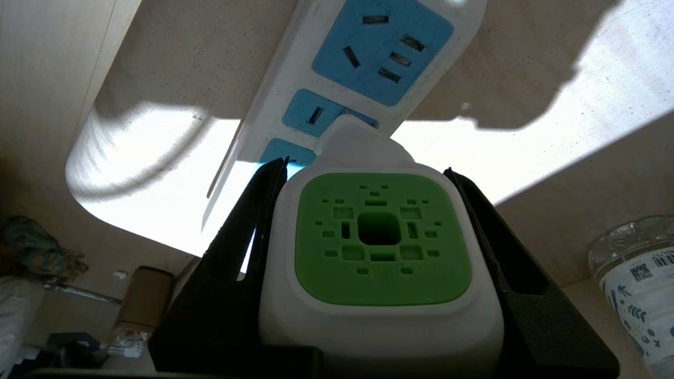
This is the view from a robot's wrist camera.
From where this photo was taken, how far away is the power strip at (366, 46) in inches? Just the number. 5.0
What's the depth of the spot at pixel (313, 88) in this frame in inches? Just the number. 5.5
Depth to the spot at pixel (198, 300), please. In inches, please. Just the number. 2.8
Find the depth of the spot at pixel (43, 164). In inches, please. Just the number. 47.4
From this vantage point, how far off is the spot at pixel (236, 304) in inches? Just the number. 2.8
